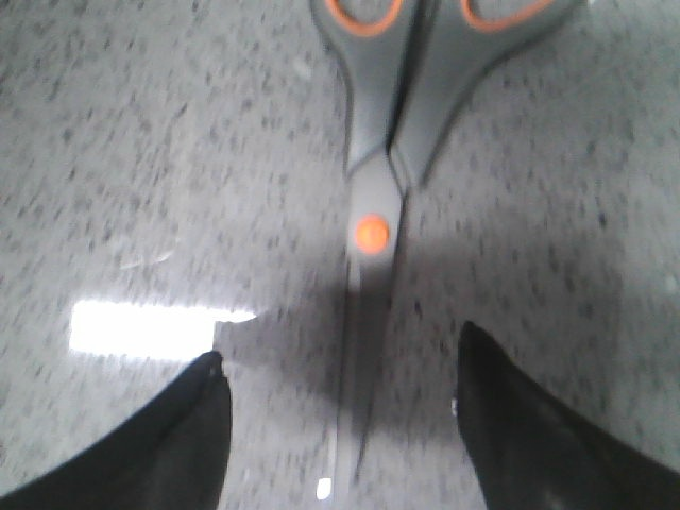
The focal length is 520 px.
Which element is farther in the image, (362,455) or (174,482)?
(362,455)

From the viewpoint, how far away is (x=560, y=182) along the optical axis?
0.15 metres

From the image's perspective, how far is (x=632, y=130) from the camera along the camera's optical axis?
0.504 ft

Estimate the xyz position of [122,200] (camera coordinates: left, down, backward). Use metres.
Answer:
(0.065, -0.013, -0.161)

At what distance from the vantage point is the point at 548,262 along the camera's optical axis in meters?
0.16

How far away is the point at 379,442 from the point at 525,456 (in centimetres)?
8.5

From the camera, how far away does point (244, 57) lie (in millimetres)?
158

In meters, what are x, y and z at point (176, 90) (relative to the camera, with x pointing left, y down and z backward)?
(0.048, -0.046, -0.159)

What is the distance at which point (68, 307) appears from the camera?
0.534 feet

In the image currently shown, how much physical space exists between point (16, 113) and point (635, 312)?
0.20 metres

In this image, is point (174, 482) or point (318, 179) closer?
point (174, 482)

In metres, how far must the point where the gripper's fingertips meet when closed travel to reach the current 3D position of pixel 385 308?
0.04

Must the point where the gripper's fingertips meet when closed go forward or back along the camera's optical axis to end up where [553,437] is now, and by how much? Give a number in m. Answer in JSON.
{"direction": "back", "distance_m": 0.040}

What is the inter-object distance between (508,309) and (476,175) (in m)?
0.04

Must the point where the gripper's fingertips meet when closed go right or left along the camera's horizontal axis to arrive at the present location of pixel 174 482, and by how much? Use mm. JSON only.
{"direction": "left", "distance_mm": 28}

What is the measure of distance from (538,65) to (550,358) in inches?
3.41

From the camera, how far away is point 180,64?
0.520ft

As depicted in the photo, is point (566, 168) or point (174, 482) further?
point (566, 168)

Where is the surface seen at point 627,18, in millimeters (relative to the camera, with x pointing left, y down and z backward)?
(-84, -65, -153)

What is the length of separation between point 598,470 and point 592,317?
0.10 metres

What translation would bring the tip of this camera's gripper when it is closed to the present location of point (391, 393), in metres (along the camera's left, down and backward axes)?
(-0.014, 0.014, -0.043)

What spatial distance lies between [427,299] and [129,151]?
0.332ft

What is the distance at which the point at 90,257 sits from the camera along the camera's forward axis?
0.531 feet

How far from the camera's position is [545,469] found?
7.4 cm

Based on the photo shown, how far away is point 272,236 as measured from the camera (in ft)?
0.52
